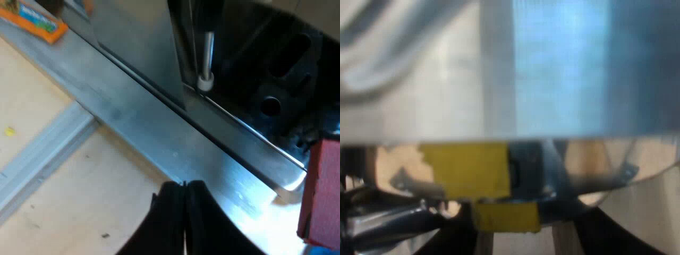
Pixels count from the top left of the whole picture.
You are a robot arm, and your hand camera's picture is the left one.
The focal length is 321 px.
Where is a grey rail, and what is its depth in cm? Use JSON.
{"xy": [42, 153], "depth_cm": 32.3}
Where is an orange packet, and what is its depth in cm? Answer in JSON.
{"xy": [40, 24], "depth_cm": 33.0}
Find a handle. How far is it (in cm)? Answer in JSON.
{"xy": [321, 196], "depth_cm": 15.5}
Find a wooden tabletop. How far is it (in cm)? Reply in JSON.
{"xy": [79, 212], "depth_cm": 33.1}
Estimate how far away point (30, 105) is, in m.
0.371
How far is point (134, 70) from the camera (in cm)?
31.8
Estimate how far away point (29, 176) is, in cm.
31.7
